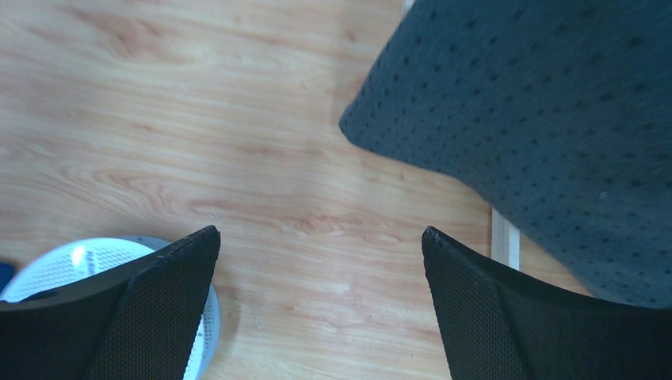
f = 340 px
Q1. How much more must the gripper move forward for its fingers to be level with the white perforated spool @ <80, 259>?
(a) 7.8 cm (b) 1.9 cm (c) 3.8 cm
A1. a

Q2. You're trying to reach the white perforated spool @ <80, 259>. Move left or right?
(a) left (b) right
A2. a

